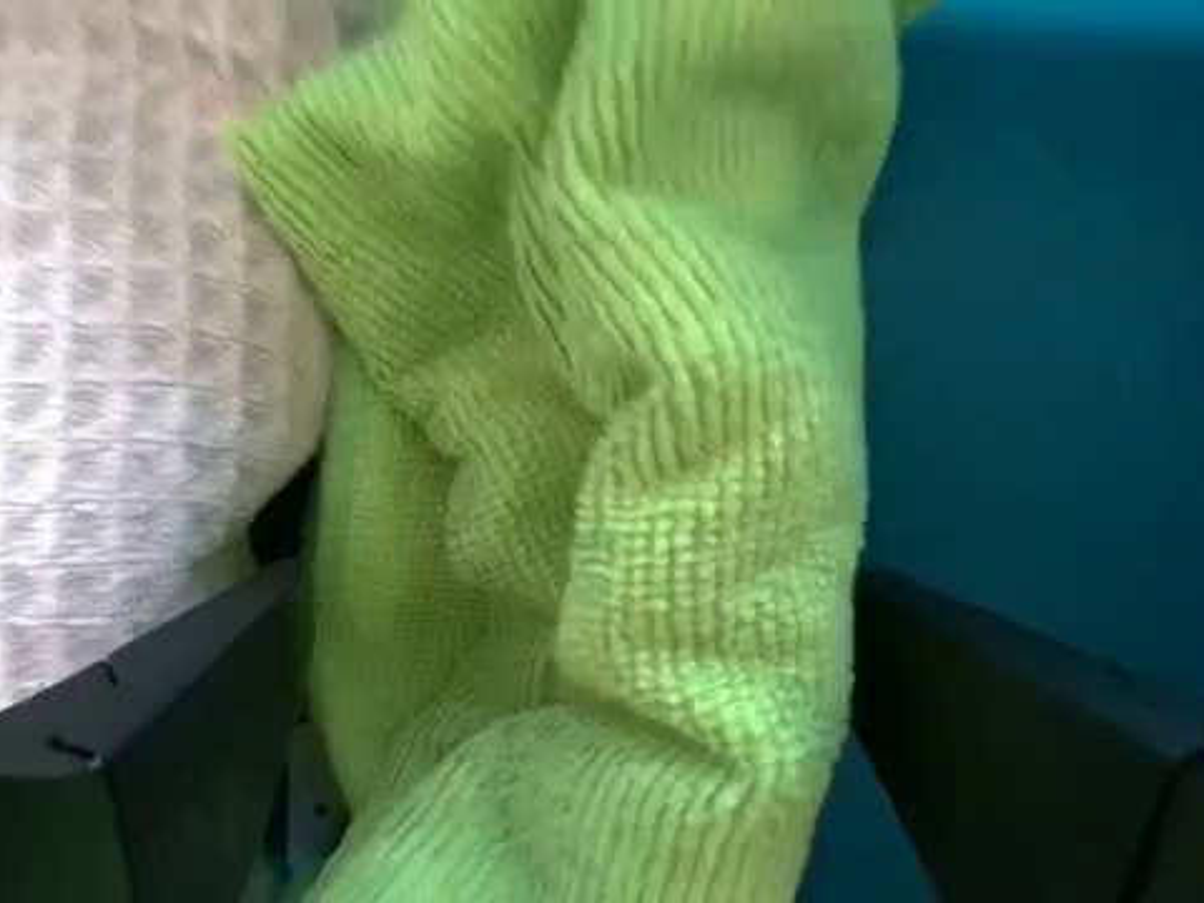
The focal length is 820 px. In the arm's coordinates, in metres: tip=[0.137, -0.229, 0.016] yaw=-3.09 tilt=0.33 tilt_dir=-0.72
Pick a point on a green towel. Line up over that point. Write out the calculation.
Green towel: pixel (625, 452)
Spot straight below the gripper: (588, 544)
Offset right in the picture ≈ 0.011 m
Offset up in the picture ≈ 0.023 m
Picture right, in the arm's axes = (cos(yaw), sin(yaw)) = (cos(-3.09), sin(-3.09)) = (-0.999, -0.052)
Picture up, in the arm's axes = (-sin(yaw), cos(yaw)) = (0.052, -0.999)
Move = offset right × picture right + offset up × picture up = 0.011 × (-0.999, -0.052) + 0.023 × (0.052, -0.999) = (-0.010, -0.024) m
New position = tip + move = (0.137, -0.229) + (-0.010, -0.024) = (0.127, -0.253) m
Length of the move = √((-0.010)² + (-0.024)²) = 0.026 m
Lined up before the move (within 0.02 m)? 0.026 ≥ 0.02, so no
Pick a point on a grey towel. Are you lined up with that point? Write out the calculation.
Grey towel: pixel (73, 327)
Spot straight below the gripper: (588, 544)
Offset right in the picture ≈ -0.064 m
Offset up in the picture ≈ 0.037 m
Picture right, in the arm's axes = (cos(yaw), sin(yaw)) = (cos(-3.09), sin(-3.09)) = (-0.999, -0.052)
Picture up, in the arm's axes = (-sin(yaw), cos(yaw)) = (0.052, -0.999)
Move = offset right × picture right + offset up × picture up = -0.064 × (-0.999, -0.052) + 0.037 × (0.052, -0.999) = (0.066, -0.034) m
New position = tip + move = (0.137, -0.229) + (0.066, -0.034) = (0.203, -0.263) m
Length of the move = √(0.066² + (-0.034)²) = 0.074 m
Lined up (within 0.02 m)? 0.074 ≥ 0.02, so no
